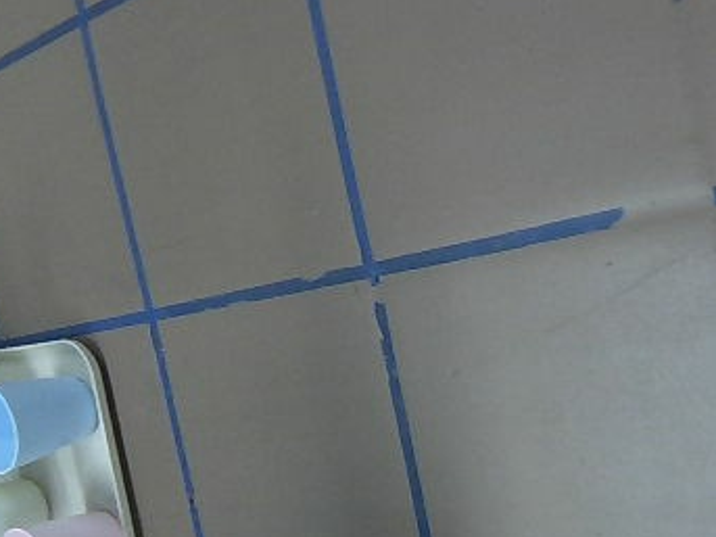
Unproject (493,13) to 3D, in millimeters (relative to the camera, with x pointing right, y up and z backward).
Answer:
(78, 145, -564)

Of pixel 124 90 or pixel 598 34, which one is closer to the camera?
pixel 598 34

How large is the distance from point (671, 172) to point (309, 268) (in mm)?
272

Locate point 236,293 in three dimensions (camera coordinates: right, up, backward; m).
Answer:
(-0.090, -0.019, -0.737)

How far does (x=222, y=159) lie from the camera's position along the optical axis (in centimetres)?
72.7

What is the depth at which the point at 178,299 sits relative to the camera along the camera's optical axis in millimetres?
781

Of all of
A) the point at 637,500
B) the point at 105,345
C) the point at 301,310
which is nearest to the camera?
the point at 637,500

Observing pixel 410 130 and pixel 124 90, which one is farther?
pixel 124 90

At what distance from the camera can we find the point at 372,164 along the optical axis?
63.6 centimetres

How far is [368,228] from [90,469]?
1.341 ft

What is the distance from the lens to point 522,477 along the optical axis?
0.588 metres

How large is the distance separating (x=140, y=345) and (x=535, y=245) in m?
0.390

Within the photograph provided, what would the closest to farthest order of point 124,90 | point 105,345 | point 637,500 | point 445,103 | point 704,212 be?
point 704,212 < point 637,500 < point 445,103 < point 124,90 < point 105,345

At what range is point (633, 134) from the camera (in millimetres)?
516

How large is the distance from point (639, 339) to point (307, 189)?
25.8cm

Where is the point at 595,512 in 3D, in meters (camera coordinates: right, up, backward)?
(0.141, -0.144, -0.557)

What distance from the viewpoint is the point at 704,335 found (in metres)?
0.502

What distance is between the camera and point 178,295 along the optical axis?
78.0 centimetres

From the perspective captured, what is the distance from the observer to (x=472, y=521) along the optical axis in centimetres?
61.8

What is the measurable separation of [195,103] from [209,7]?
69 millimetres

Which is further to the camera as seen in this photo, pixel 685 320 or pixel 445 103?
pixel 445 103

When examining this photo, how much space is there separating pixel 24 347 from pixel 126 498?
17.4cm

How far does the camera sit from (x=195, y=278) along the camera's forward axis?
0.764 metres
